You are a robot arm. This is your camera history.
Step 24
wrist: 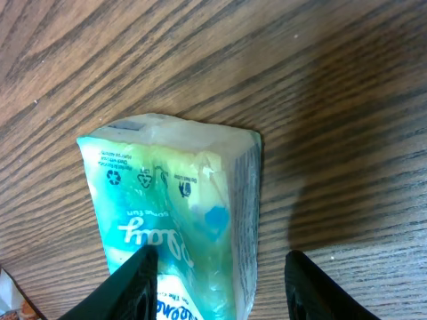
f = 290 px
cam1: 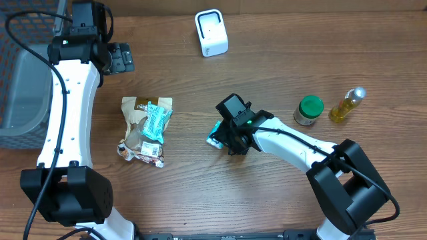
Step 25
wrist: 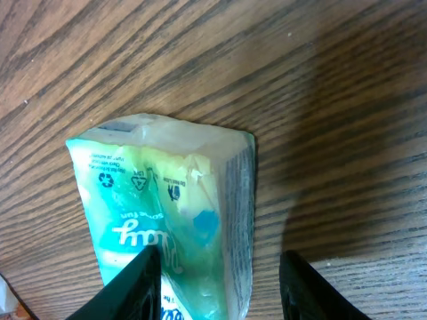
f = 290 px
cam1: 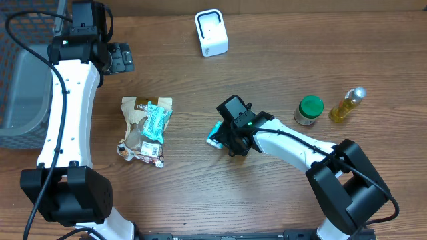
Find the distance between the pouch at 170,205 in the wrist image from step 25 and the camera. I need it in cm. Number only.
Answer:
7.7
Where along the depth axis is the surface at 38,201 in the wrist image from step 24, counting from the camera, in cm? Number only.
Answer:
15.4
